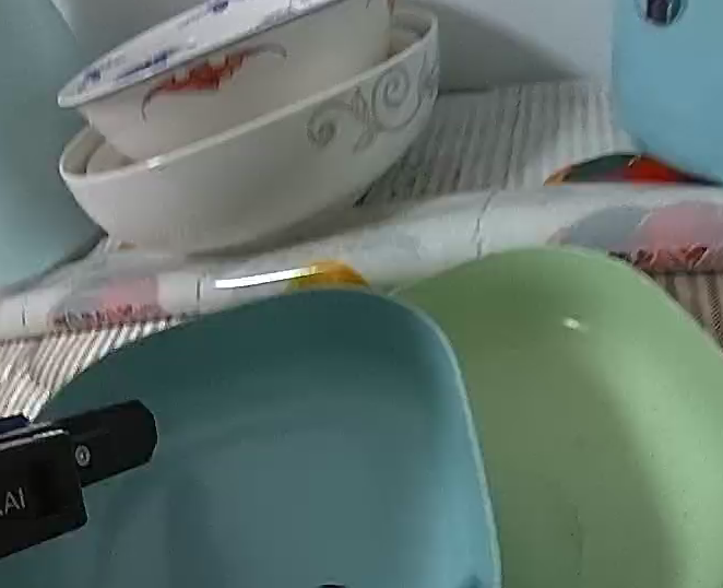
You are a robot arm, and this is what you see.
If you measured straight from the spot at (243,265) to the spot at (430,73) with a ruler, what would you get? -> approx. 12 cm
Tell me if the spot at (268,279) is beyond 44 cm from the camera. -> no
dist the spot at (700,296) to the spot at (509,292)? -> approx. 7 cm
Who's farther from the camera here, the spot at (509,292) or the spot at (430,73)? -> the spot at (430,73)
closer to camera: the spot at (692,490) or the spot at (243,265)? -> the spot at (692,490)
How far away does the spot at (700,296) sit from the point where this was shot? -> approx. 22 cm
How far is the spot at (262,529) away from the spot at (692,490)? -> approx. 12 cm
